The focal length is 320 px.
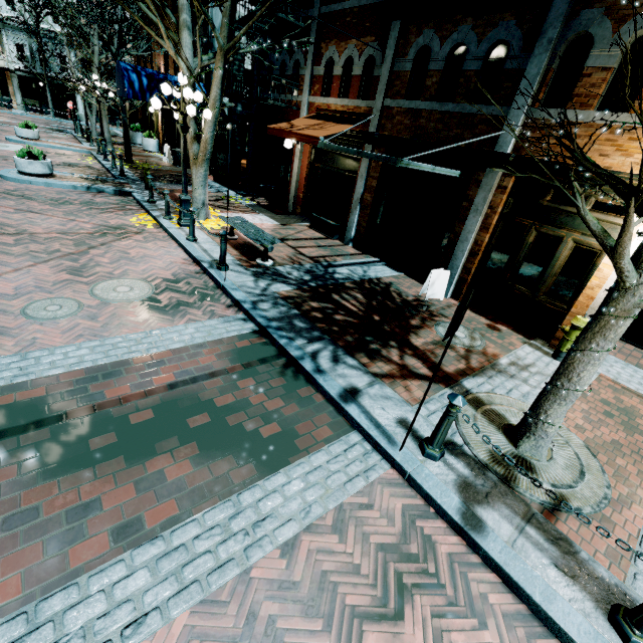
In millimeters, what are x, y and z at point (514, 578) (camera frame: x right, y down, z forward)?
(1660, 2204, 2760)

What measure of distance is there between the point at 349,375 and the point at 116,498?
10.0 feet

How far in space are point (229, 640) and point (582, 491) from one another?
393cm

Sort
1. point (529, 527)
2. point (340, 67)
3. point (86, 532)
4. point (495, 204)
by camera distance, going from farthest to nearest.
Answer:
point (340, 67) → point (495, 204) → point (529, 527) → point (86, 532)

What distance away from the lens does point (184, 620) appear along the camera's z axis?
225 centimetres

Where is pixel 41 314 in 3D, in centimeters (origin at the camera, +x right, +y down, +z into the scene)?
(-427, -10, 491)

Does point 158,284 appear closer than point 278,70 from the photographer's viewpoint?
Yes

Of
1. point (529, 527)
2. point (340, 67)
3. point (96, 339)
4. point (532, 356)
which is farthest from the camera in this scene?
point (340, 67)

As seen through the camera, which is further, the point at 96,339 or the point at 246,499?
the point at 96,339

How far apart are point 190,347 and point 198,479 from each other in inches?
88.4

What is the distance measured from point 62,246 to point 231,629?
26.4ft

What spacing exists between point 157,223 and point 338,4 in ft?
29.5

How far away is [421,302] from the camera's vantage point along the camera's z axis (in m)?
7.82

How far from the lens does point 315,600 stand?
8.16ft

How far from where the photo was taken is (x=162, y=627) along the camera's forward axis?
2.22 m

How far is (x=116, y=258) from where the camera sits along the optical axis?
23.3 ft

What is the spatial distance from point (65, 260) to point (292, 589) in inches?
287

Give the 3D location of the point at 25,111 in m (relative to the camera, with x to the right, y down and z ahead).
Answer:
(-27.41, -19.50, 29.78)

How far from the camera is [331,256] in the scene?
9.66 metres

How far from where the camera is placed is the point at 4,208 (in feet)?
27.9

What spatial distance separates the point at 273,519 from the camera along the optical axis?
295 centimetres

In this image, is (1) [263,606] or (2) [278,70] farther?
(2) [278,70]

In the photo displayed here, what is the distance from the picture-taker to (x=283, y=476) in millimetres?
3338
